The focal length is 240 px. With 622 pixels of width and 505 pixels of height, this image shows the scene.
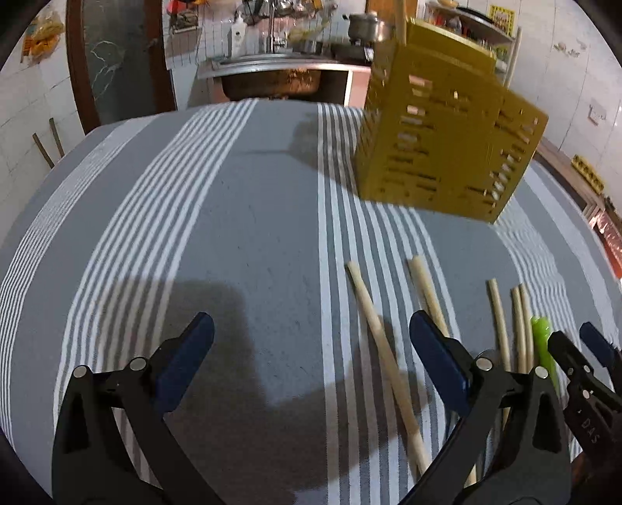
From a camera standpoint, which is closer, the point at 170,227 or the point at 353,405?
the point at 353,405

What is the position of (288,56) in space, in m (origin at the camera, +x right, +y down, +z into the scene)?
(-0.109, -0.927, 0.893)

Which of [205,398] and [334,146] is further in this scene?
[334,146]

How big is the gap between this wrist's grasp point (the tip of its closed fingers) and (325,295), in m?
0.013

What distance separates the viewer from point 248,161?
214mm

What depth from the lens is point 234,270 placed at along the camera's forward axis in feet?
0.465

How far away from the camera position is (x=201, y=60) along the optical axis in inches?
36.61

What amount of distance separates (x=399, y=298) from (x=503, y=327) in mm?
84

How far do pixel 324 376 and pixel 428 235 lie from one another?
0.431 feet

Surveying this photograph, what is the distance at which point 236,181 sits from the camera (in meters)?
0.194

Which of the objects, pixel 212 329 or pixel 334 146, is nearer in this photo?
pixel 212 329

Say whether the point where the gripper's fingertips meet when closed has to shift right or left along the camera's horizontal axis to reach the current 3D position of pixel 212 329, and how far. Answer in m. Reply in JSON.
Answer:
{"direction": "left", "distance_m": 0.046}

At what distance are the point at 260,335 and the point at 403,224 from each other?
5.20 inches

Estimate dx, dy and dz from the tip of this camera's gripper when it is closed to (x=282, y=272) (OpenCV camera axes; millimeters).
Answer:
(-17, -20, 14)

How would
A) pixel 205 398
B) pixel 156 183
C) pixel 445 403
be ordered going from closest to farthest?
pixel 445 403 → pixel 205 398 → pixel 156 183

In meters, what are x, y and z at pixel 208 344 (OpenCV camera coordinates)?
(-0.047, 0.045, 0.097)

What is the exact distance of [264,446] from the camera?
8.2 centimetres

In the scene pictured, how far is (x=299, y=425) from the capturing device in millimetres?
91

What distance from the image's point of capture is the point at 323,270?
0.148 m

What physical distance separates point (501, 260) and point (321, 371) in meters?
0.179

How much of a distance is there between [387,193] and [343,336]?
12.3cm

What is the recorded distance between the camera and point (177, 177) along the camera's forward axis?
19.4cm

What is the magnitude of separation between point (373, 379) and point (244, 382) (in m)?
0.065

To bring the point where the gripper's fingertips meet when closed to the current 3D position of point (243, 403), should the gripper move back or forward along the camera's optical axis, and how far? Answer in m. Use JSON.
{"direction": "back", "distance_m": 0.035}

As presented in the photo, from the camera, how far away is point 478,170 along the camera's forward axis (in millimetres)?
157

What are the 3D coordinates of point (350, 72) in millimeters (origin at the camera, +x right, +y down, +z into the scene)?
(170, -750, 820)

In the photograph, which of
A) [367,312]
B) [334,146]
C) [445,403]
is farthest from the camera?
[334,146]
